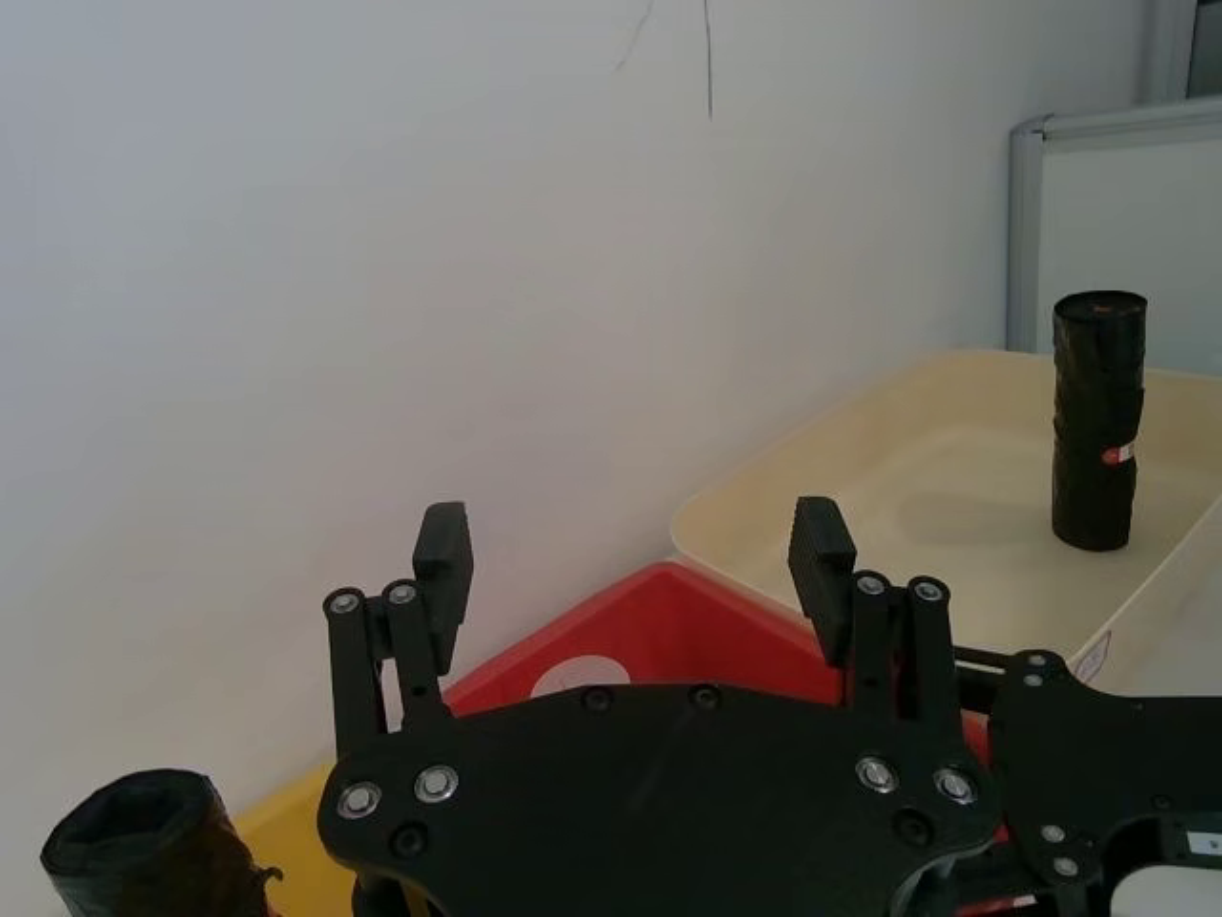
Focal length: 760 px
Can u tell how long the garbage bag is
Answer in a sentence.
The true length of the garbage bag, not its pixel size, is 163 millimeters.
Next: the framed white panel or the garbage bag, which is closer to the camera? Answer in a sentence.
In the comparison between the framed white panel and the garbage bag, the closer to the camera is the garbage bag.
